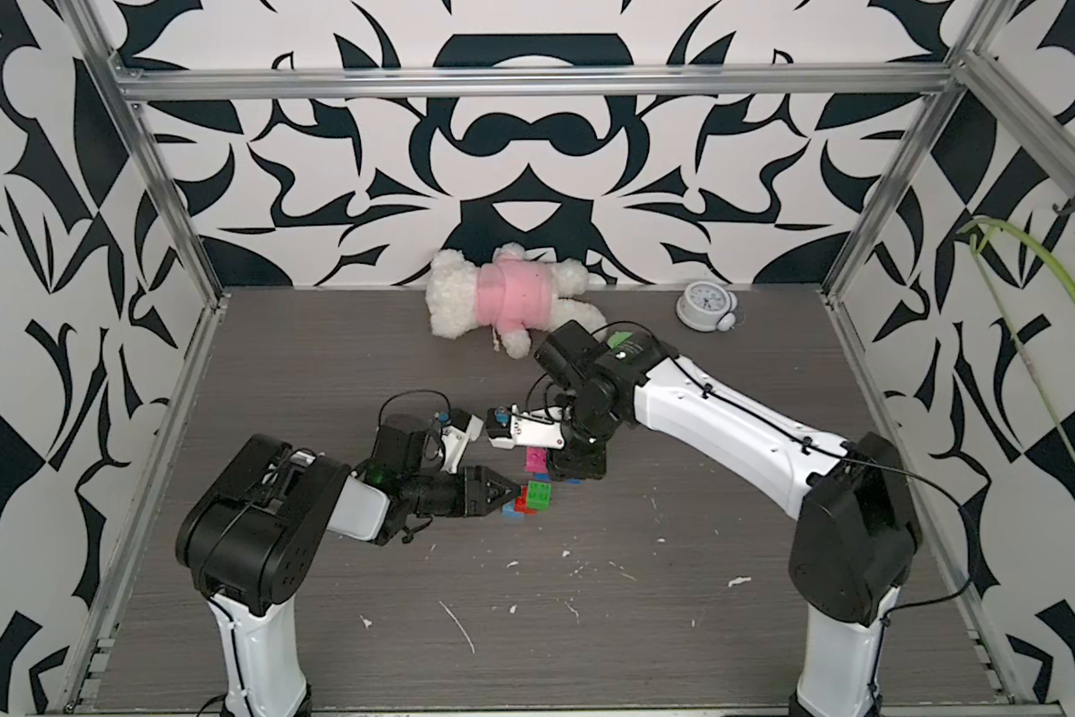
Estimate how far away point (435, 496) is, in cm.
85.4
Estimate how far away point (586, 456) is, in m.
0.776
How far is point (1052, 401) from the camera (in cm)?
76.5
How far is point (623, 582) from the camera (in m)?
0.891
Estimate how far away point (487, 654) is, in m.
0.831
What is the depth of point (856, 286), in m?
1.232
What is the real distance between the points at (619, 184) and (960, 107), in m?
0.499
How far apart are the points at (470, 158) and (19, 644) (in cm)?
89.2
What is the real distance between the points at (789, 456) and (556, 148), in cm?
69.4
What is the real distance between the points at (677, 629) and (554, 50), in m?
0.802
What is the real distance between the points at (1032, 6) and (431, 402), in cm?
90.5
